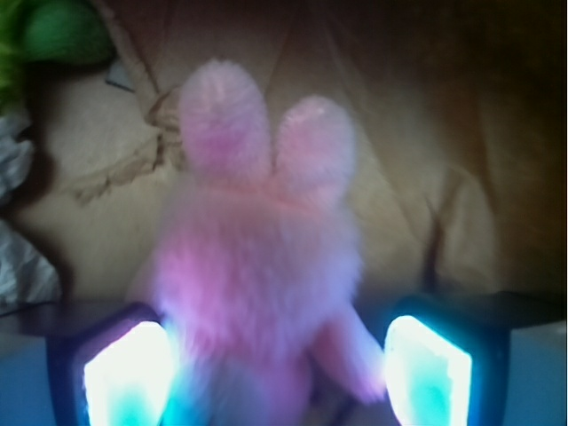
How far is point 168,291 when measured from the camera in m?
0.070

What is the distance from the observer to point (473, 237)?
81 millimetres

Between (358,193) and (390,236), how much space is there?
0.053ft

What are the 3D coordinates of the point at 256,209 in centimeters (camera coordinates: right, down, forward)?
(-0.3, -0.2, 7.2)

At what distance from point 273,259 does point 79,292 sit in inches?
1.84

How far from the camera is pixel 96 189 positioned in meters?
0.067

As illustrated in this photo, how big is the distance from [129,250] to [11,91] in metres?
0.041

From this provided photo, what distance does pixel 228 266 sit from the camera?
2.76 inches

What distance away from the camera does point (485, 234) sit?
3.17 inches

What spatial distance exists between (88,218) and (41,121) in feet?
0.082

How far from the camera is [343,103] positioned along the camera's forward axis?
0.256 feet

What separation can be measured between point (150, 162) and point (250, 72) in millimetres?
34

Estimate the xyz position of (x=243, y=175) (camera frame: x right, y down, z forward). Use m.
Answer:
(-0.006, -0.010, 0.072)

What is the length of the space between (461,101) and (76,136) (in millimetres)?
100

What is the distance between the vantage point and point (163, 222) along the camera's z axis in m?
0.072

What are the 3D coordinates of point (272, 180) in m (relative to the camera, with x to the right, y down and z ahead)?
(0.001, -0.009, 0.073)

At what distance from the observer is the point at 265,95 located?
0.075 m

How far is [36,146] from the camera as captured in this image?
0.064 m
